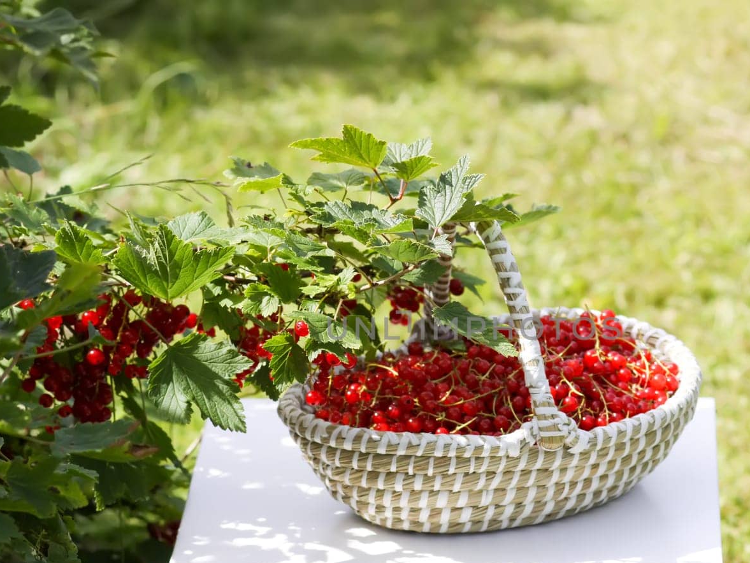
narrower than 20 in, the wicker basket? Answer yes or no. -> yes
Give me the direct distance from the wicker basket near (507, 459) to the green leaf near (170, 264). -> The distance of the wicker basket near (507, 459) from the green leaf near (170, 264) is about 10.0 in.
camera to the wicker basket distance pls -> The photo places the wicker basket at a depth of 44.6 in.
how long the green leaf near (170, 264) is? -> The actual length of the green leaf near (170, 264) is close to 2.8 in.
